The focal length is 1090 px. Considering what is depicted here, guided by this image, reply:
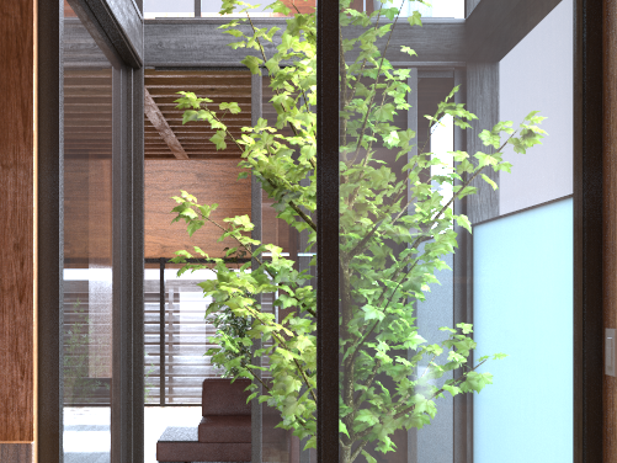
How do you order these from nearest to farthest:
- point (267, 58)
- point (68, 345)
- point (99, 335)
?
point (68, 345) → point (99, 335) → point (267, 58)

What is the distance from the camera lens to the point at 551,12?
121 inches

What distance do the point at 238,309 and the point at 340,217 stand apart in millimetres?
699

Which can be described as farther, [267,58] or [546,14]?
[267,58]

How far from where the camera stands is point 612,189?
2953mm

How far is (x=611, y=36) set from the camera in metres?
2.98

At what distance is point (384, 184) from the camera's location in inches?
119

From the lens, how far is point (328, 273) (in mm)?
2997

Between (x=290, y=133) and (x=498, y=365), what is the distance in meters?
2.34

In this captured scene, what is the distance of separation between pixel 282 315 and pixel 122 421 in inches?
34.7

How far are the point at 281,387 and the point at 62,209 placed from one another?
1128 mm

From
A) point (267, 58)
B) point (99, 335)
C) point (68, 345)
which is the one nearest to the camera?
point (68, 345)

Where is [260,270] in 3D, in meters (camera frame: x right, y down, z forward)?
(-0.19, 0.15, 4.27)

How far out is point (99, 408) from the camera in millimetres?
4149

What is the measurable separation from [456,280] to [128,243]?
232 cm

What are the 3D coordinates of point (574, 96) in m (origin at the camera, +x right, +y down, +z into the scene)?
(0.73, -0.37, 3.07)

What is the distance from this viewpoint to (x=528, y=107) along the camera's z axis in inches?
120

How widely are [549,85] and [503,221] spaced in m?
0.40

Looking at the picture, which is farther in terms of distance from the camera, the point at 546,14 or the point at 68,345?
the point at 68,345

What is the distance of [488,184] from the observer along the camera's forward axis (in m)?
3.04

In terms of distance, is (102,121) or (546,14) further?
(102,121)

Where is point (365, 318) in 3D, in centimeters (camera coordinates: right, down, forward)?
(16, 24, 301)

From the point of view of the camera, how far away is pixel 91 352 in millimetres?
3986
